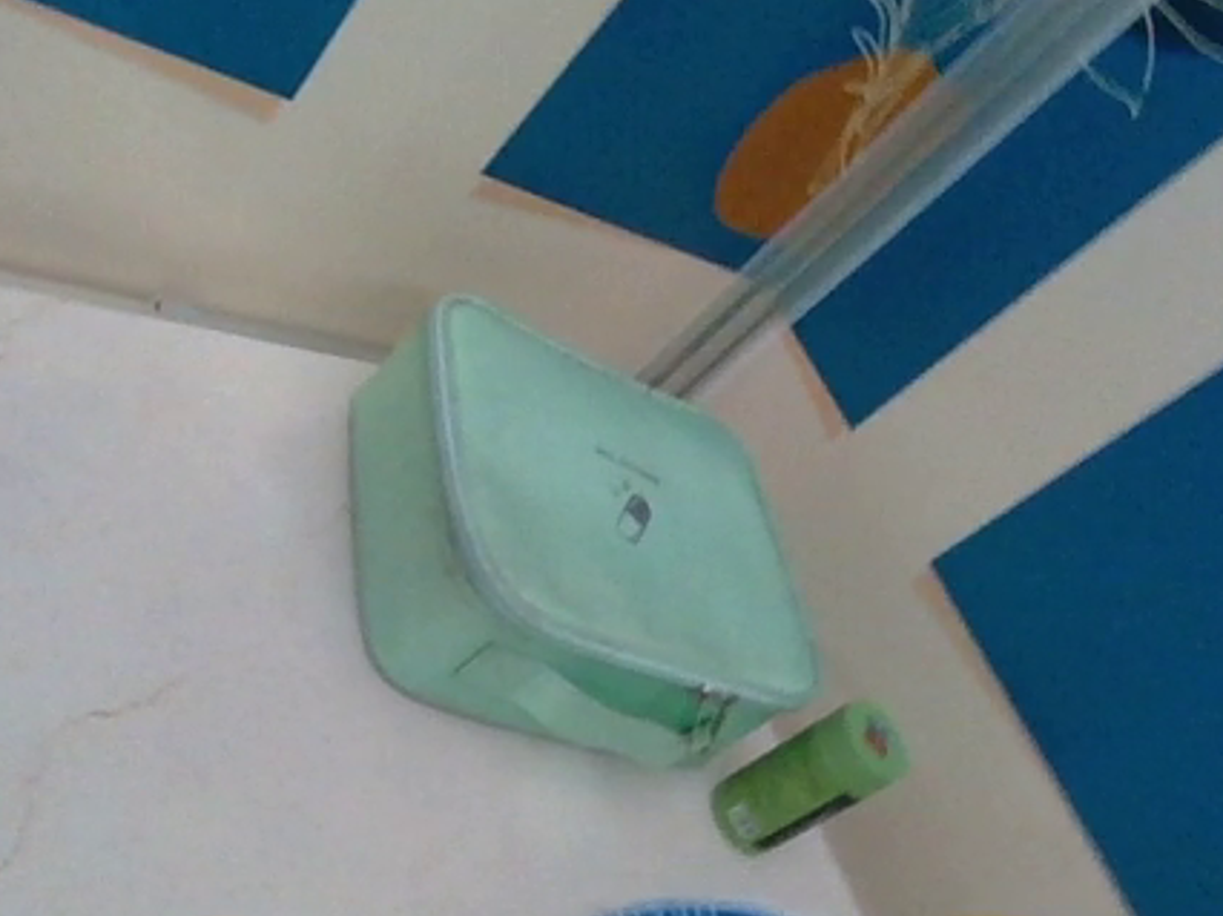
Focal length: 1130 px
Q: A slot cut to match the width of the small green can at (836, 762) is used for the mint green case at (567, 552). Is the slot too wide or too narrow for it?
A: Too narrow
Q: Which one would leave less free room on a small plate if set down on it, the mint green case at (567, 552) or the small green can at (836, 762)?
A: The mint green case
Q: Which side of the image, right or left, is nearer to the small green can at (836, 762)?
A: Right
